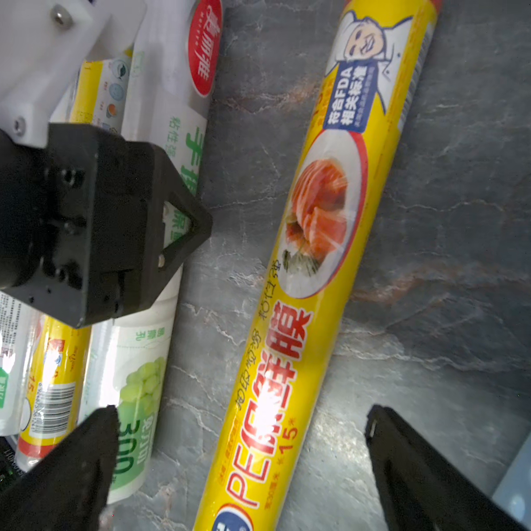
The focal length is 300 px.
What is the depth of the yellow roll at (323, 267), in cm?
12.9
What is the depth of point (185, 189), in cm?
13.3
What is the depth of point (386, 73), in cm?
11.8
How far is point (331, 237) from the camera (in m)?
0.125
